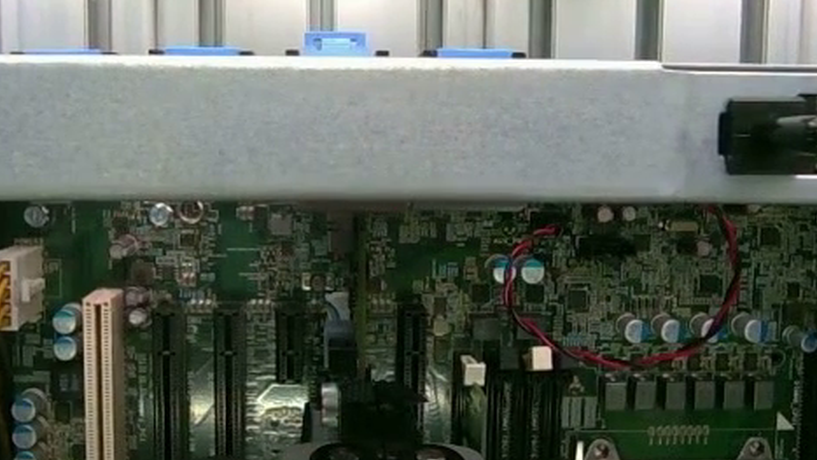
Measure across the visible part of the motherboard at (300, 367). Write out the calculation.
Real span ≈ 27.3 cm
Opposite edges: (12, 363), (801, 376)
Apparent span = √((801 - 12)² + (376 - 363)²) = 789 px
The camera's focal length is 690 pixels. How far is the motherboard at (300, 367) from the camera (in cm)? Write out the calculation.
Distance = focal length × real span / apparent span = 690 × 27.3 / 789 = 23.9 cm
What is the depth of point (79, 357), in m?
0.230
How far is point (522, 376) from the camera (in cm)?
23.4
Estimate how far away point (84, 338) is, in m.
0.221
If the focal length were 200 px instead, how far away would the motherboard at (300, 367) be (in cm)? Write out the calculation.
Distance = focal length × real span / apparent span = 200 × 27.3 / 789 = 6.9 cm
